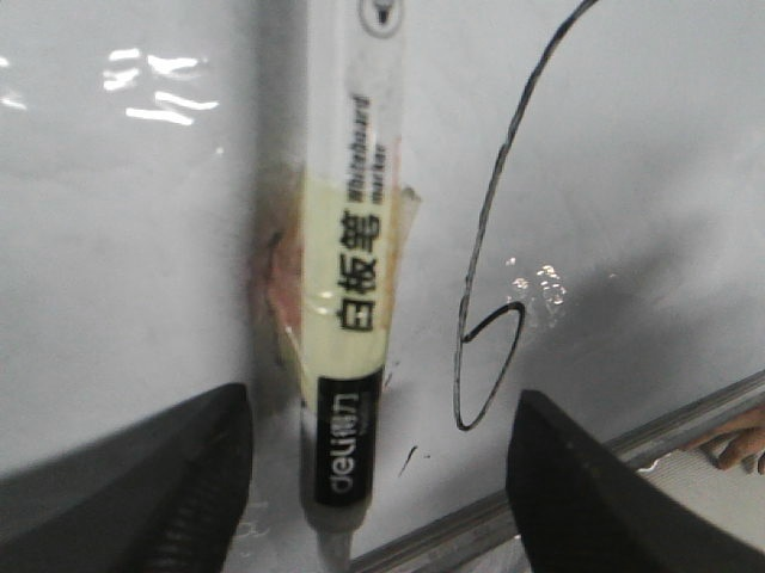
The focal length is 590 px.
| jaw alignment to the white board marker at (x=346, y=297) | 0.006 metres left and 0.029 metres up |
